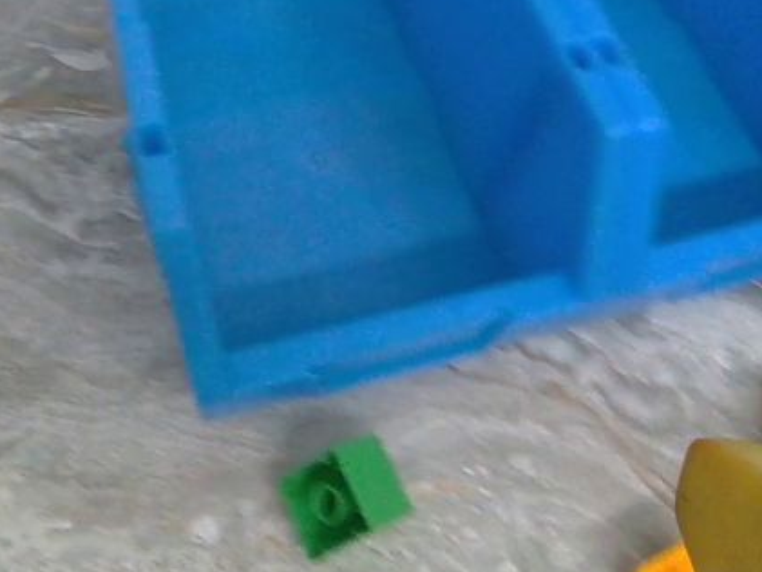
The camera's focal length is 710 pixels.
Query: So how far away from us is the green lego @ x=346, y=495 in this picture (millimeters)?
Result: Measured from the camera, the green lego @ x=346, y=495 is 252 millimeters away.
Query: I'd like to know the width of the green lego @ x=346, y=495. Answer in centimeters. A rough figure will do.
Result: Edge to edge, the green lego @ x=346, y=495 spans 4 centimeters.
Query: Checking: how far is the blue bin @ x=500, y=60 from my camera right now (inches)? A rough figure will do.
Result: The blue bin @ x=500, y=60 is at a depth of 11 inches.
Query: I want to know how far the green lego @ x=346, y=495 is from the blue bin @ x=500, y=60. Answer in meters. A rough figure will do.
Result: The straight-line distance between the green lego @ x=346, y=495 and the blue bin @ x=500, y=60 is 0.17 meters.
